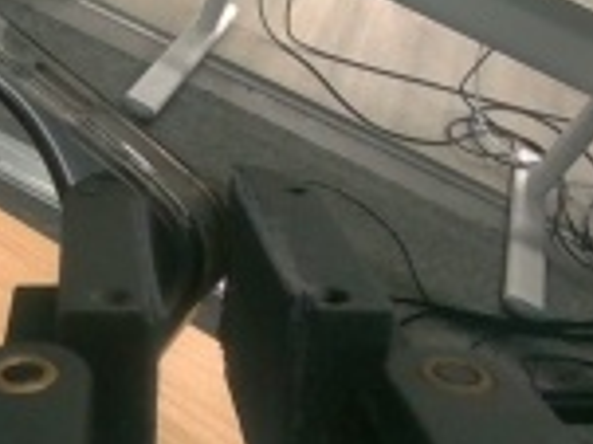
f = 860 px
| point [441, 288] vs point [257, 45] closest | Point [441, 288] |
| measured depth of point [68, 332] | 0.07 m |
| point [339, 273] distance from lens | 0.08 m |
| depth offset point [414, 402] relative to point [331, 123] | -1.72 m |
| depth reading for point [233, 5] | 1.94 m |
